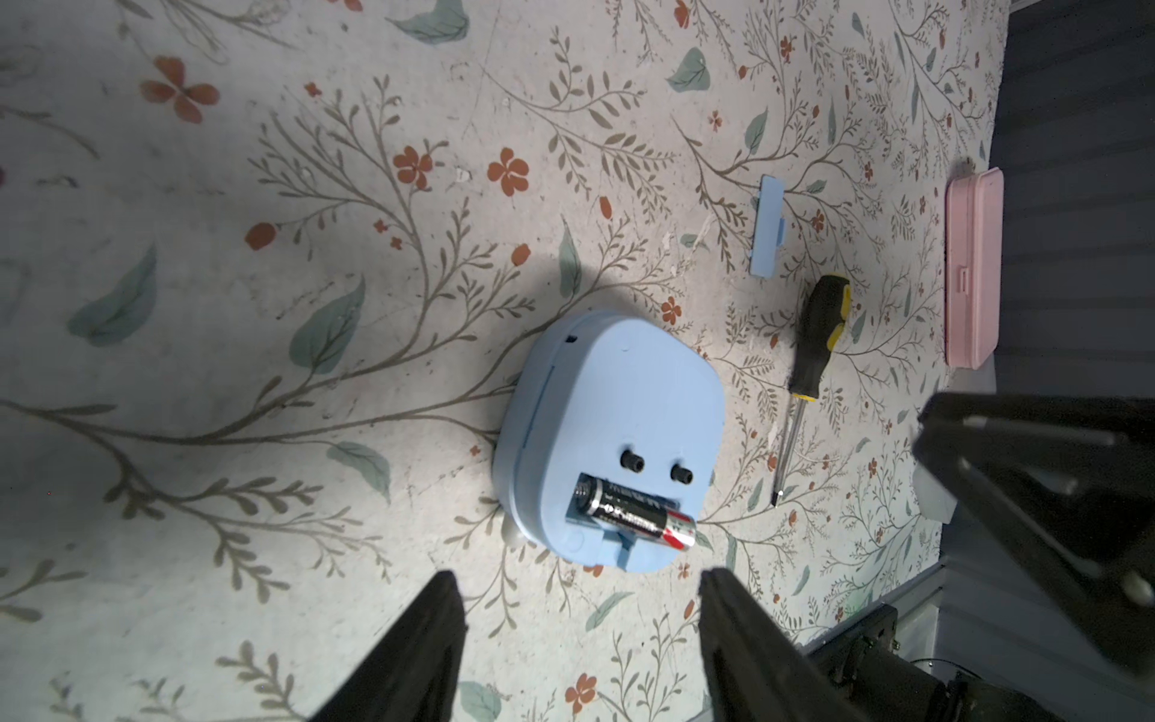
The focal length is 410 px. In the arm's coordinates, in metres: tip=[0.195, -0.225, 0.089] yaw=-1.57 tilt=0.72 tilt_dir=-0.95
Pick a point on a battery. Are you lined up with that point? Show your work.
Battery: at (631, 509)
Where the gripper would land if lowered vertically: (464, 491)
Error right in the picture ~ 0.048 m
Error up in the picture ~ -0.005 m
Picture right, in the arm's axes = (cos(yaw), sin(yaw)) = (cos(-1.57), sin(-1.57)) = (0.001, -1.000)
Picture up, in the arm's axes = (-sin(yaw), cos(yaw)) = (1.000, 0.001)
Move = error right * picture right + error up * picture up = 0.048 * (0.001, -1.000) + (-0.005) * (1.000, 0.001) = (-0.005, -0.048) m
Goal = tip + move = (0.195, -0.225) + (-0.005, -0.048) = (0.190, -0.273) m
Length of the move = sqrt((-0.005)**2 + (-0.048)**2) = 0.048 m
Lined up (within 0.02 m)? 0.048 >= 0.02, so no
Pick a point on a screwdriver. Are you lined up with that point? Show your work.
Screwdriver: at (828, 304)
Where the gripper would land if lowered vertically: (464, 491)
Error right in the picture ~ 0.237 m
Error up in the picture ~ 0.072 m
Picture right, in the arm's axes = (cos(yaw), sin(yaw)) = (cos(-1.57), sin(-1.57)) = (0.001, -1.000)
Picture up, in the arm's axes = (-sin(yaw), cos(yaw)) = (1.000, 0.001)
Move = error right * picture right + error up * picture up = 0.237 * (0.001, -1.000) + 0.072 * (1.000, 0.001) = (0.072, -0.237) m
Goal = tip + move = (0.195, -0.225) + (0.072, -0.237) = (0.267, -0.462) m
Length of the move = sqrt(0.072**2 + (-0.237)**2) = 0.248 m
Lined up (within 0.02 m)? 0.248 >= 0.02, so no
